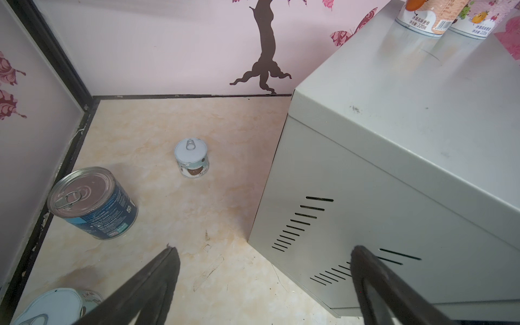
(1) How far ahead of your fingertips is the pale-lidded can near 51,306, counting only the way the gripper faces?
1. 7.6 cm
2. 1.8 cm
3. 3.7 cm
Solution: 1
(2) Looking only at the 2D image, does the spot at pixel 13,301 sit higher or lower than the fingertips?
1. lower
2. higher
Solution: 1
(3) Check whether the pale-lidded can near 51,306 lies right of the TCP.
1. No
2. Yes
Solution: 1
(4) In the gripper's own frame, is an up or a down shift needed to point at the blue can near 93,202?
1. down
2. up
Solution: 1
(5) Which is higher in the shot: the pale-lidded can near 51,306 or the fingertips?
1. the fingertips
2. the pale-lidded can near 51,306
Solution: 1
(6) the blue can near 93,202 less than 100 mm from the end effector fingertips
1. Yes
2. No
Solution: 2
